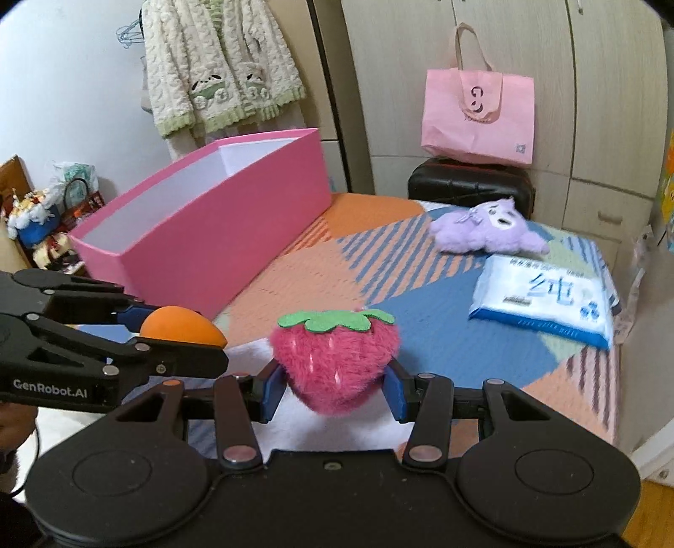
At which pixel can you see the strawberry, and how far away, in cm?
(335,363), 11.7 cm
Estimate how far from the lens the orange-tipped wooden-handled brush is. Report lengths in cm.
Not in this picture.
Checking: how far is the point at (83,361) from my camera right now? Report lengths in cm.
Roughly 9.5 cm.
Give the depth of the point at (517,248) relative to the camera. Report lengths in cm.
Roughly 25.2 cm.
